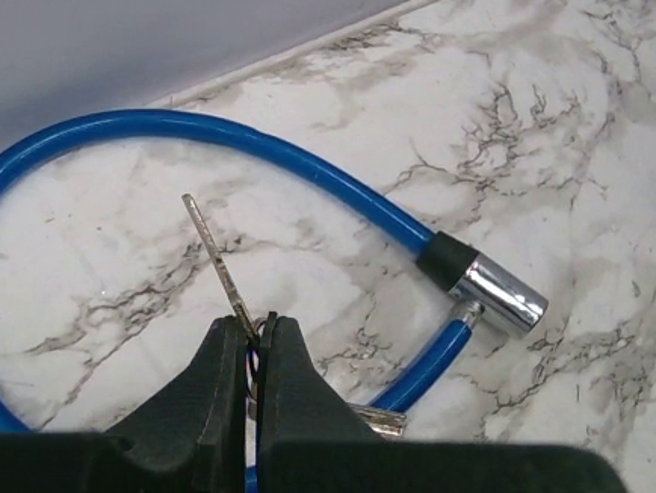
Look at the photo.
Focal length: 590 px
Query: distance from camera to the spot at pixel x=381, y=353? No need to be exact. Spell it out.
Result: twenty-seven centimetres
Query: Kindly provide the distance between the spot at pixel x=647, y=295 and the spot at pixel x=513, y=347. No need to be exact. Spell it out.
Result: ten centimetres
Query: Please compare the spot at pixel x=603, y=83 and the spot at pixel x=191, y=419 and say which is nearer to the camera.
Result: the spot at pixel x=191, y=419
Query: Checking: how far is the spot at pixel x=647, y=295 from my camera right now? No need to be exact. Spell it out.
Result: thirty-four centimetres
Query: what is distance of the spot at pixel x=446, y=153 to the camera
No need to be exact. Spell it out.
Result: thirty-four centimetres
